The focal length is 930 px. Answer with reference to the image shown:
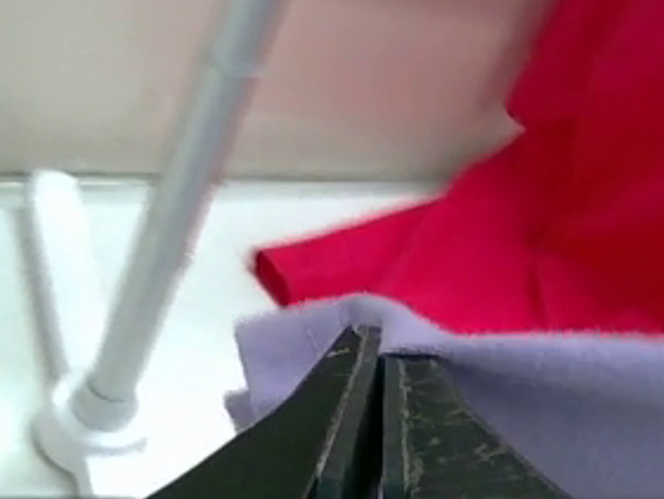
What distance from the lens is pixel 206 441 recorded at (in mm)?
546

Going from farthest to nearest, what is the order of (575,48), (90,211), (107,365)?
1. (575,48)
2. (90,211)
3. (107,365)

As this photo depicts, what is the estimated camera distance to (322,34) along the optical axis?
0.684m

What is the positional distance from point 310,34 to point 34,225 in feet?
0.778

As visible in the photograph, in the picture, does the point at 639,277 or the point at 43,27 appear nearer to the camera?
the point at 43,27

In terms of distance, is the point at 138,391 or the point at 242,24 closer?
the point at 242,24

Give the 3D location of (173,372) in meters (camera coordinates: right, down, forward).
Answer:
(-0.095, 0.074, 0.572)

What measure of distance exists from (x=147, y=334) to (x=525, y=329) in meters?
0.324

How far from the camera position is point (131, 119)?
0.670m

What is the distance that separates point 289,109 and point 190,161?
346 millimetres

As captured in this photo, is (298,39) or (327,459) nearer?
(327,459)

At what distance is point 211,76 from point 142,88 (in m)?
0.304

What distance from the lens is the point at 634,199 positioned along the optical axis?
0.705 meters

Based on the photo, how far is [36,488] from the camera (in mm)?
492

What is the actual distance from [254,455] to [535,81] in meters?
0.696

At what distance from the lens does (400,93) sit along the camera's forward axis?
2.491 ft

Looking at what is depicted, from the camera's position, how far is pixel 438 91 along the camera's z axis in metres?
0.774

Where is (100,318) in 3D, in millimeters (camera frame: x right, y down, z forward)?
(-136, 40, 563)

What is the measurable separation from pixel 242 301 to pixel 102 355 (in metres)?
0.167

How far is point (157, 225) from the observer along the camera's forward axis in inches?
16.16

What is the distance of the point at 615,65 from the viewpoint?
682mm

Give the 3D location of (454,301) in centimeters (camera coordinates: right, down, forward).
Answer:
(9.0, 3.8, 67.2)

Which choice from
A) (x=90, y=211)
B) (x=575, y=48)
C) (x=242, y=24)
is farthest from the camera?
(x=575, y=48)
